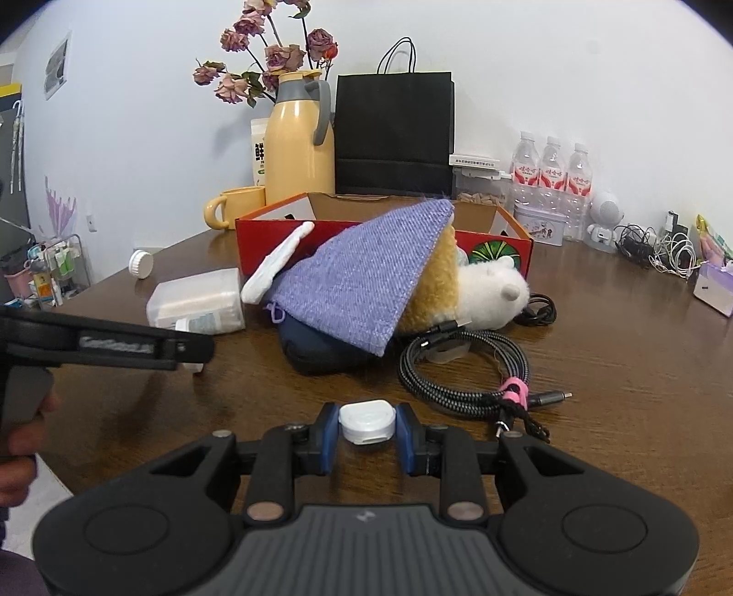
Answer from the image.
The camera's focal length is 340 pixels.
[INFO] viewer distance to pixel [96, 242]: 125.1 cm
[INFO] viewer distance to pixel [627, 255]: 58.7 cm
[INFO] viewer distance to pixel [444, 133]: 58.1 cm
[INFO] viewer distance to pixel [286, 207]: 47.8 cm
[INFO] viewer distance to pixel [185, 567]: 3.7 cm
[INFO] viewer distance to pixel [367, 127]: 63.0 cm
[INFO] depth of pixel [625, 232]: 59.0 cm
